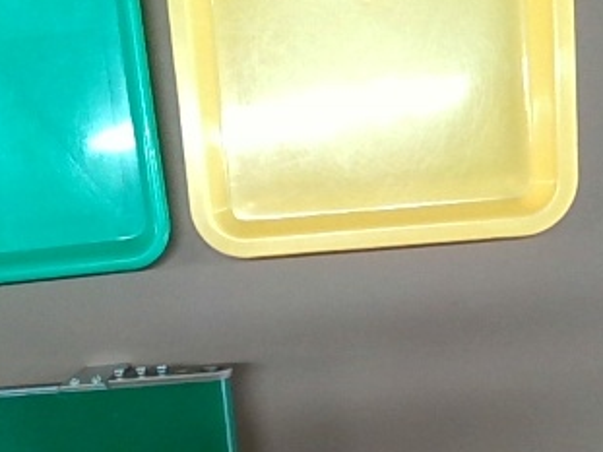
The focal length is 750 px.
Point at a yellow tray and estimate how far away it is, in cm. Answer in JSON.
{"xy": [375, 37], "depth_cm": 51.9}
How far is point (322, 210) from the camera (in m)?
0.54
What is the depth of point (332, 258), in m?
0.55
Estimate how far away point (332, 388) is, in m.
0.56
